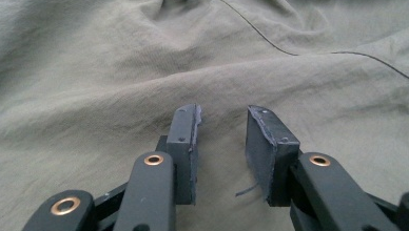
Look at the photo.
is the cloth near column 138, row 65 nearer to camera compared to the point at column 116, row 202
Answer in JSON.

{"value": false}

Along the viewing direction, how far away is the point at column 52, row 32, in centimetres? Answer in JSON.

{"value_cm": 13.3}

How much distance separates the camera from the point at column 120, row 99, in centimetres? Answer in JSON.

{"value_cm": 11.7}

